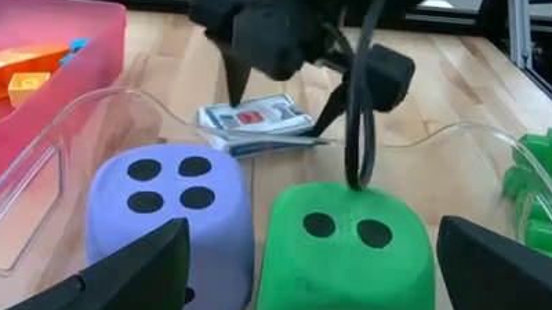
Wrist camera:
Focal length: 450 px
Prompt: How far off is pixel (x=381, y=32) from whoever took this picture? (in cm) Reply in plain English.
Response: The distance from the camera to pixel (x=381, y=32) comes out to 68.8 centimeters.

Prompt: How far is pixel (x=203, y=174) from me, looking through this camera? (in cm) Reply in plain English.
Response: Along the camera's viewing axis, pixel (x=203, y=174) is 24.5 centimeters out.

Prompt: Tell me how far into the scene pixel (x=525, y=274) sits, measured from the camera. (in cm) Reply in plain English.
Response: The photo places pixel (x=525, y=274) at a depth of 7.4 centimeters.

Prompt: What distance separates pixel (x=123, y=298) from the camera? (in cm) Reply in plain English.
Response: Pixel (x=123, y=298) has a depth from the camera of 7.0 centimeters.

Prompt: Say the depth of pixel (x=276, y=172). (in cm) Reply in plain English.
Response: The z-distance from the camera to pixel (x=276, y=172) is 38.9 centimeters.

